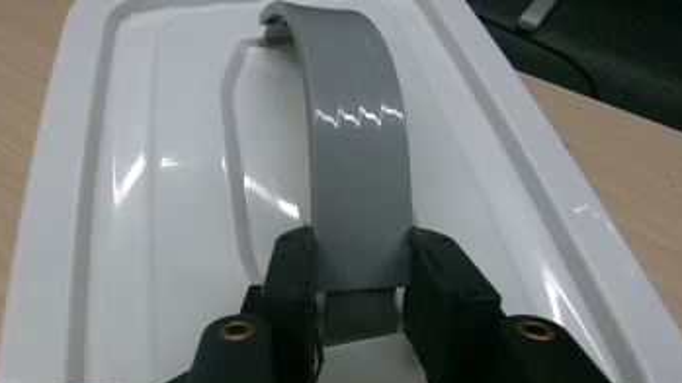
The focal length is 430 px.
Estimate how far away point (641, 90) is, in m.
1.266
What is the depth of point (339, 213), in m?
0.092
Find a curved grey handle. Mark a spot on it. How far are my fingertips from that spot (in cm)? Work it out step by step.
Where the fingertips would meet: pixel (359, 258), depth ≈ 11.2 cm
Curved grey handle: pixel (358, 151), depth ≈ 9.5 cm
Ahead = object depth − fingertip depth = 9.5 − 11.2 = -1.7 cm
Right of the fingertips ≈ -0.1 cm
Down from the fingertips ≈ -2.5 cm
Straight-line distance = √(ahead² + right² + down²) = √((-1.7)² + (-0.1)² + (-2.5)²) = 3.0 cm
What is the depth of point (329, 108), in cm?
9.6
